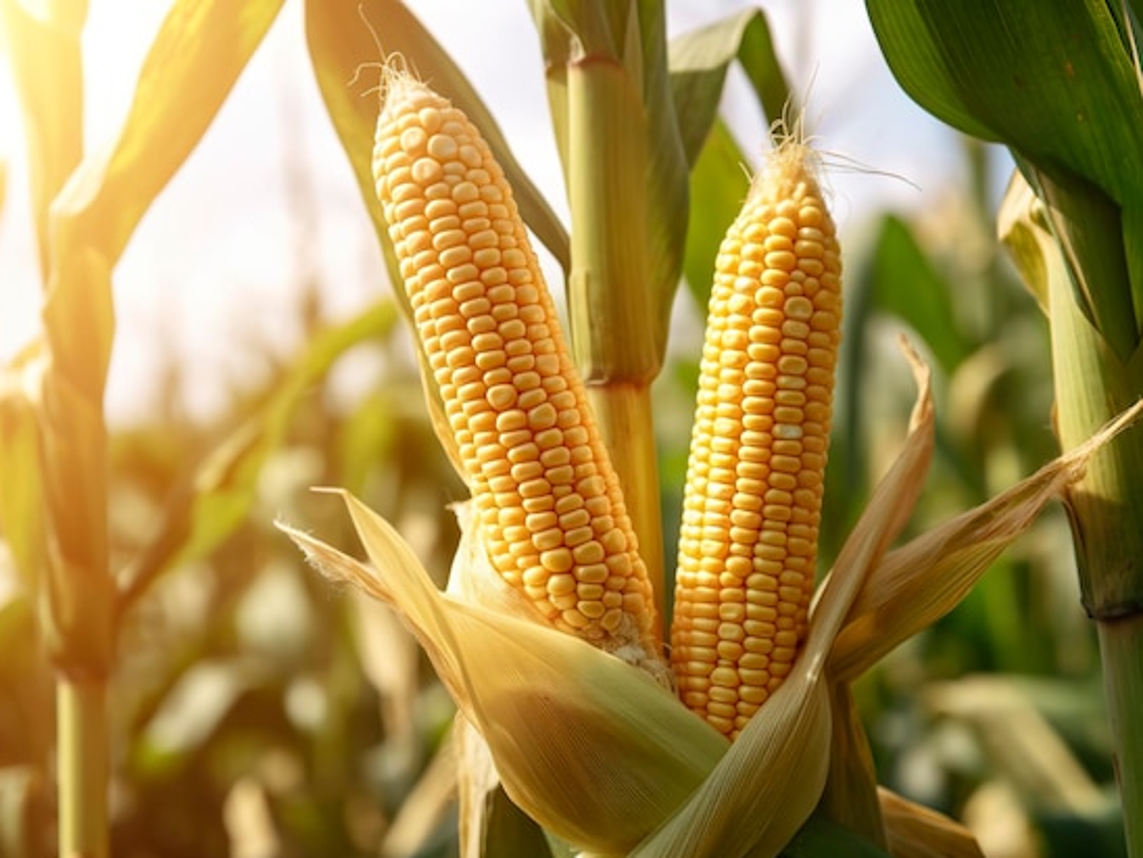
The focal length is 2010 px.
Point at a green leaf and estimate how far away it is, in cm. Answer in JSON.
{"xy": [242, 458], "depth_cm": 103.0}
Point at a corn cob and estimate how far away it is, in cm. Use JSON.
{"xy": [760, 449], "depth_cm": 61.6}
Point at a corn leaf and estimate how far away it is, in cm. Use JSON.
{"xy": [537, 710], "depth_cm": 61.1}
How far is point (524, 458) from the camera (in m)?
0.604
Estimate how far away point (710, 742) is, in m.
0.611
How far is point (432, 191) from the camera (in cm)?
60.5
